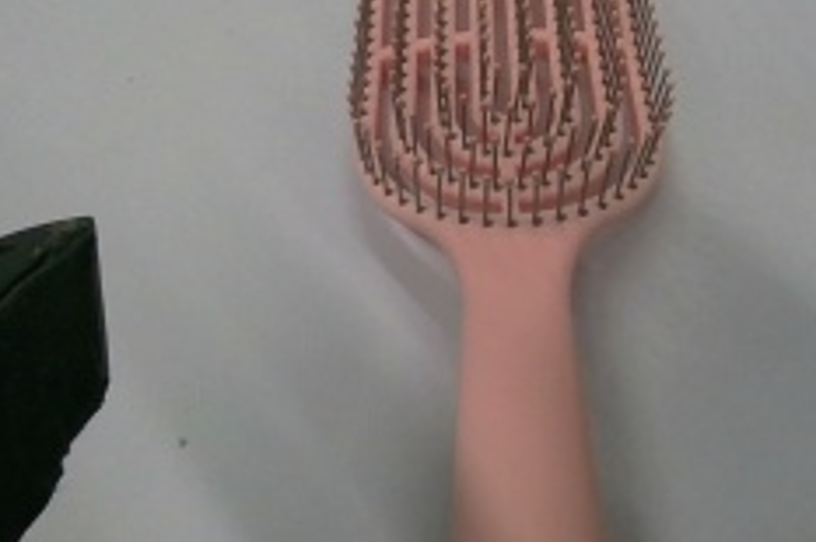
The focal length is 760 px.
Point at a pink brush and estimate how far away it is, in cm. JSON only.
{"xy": [509, 99], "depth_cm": 17.6}
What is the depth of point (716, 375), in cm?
15.0
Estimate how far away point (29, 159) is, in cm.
19.7
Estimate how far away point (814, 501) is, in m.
0.136
